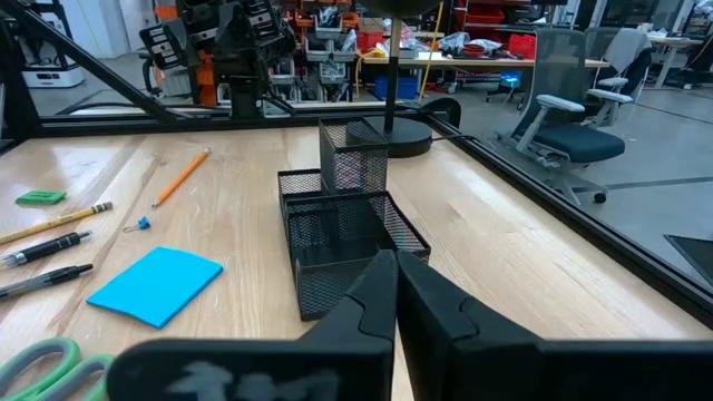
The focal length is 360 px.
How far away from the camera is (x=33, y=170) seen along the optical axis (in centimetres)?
49.4

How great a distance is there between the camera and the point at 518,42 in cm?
255.5

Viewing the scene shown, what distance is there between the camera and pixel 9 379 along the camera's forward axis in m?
0.22

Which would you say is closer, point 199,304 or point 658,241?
point 199,304

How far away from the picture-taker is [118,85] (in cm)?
59.9

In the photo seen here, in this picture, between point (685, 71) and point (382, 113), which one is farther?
point (685, 71)

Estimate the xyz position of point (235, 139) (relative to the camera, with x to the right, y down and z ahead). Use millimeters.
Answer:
(-215, -110, 633)

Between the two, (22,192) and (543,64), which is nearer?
(22,192)

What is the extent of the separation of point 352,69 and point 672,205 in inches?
87.47

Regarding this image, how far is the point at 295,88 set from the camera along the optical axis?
223.5cm

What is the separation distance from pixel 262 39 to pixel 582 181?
8.207 ft

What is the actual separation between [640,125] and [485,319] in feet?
16.21

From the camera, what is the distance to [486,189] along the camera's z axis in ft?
1.62

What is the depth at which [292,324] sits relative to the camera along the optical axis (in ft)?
0.90

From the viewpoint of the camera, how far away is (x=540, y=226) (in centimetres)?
41.4

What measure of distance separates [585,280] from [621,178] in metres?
2.86

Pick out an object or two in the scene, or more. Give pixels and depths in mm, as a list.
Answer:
- tiny binder clip [137, 226]: 385 mm

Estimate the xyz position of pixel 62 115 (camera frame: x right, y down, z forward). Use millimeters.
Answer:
(-552, -162, 666)
